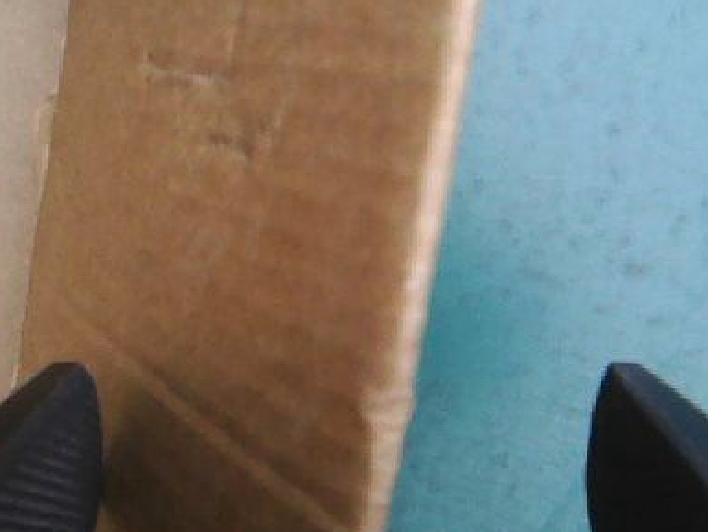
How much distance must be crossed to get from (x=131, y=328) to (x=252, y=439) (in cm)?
3.7

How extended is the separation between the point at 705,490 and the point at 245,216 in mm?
56

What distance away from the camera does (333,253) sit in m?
0.09

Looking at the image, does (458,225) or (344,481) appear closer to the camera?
(344,481)

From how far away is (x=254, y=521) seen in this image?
10.4 centimetres

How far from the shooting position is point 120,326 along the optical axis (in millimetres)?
136

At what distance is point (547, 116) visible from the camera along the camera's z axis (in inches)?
7.49

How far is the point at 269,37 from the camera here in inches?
4.08

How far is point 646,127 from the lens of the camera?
0.19 m

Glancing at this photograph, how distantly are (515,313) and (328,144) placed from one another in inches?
4.31

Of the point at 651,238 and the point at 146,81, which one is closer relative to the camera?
the point at 146,81

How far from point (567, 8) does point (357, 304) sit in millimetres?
121

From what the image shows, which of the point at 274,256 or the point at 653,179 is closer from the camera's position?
the point at 274,256

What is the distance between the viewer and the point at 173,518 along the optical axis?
11.9cm

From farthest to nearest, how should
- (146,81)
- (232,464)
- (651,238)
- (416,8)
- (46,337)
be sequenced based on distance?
(651,238) → (46,337) → (146,81) → (232,464) → (416,8)

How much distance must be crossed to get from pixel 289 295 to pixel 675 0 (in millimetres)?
130

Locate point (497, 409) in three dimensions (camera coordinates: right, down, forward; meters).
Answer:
(0.030, 0.030, 0.197)

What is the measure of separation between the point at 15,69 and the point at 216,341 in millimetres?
104

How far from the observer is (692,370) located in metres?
0.20

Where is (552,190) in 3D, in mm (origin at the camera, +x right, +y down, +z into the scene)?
(42, -16, 192)

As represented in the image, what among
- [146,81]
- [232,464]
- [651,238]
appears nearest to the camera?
[232,464]

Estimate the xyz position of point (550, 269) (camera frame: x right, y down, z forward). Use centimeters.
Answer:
(4.2, 0.1, 19.4)

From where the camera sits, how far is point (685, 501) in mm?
96
